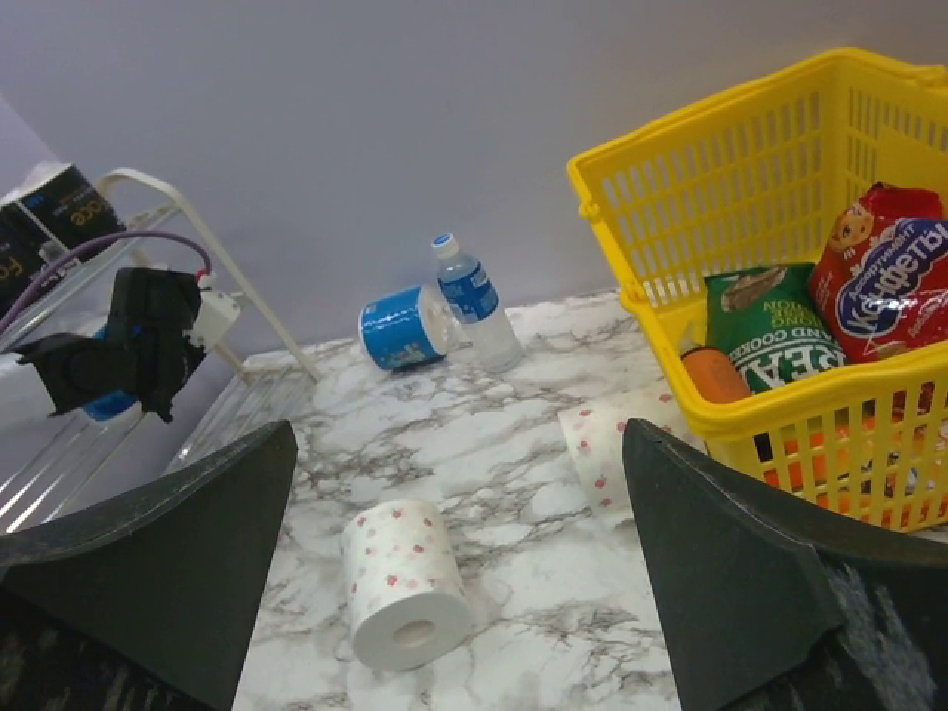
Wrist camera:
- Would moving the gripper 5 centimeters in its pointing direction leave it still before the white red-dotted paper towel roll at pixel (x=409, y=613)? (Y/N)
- Y
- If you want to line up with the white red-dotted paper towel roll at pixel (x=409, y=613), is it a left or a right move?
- That's left.
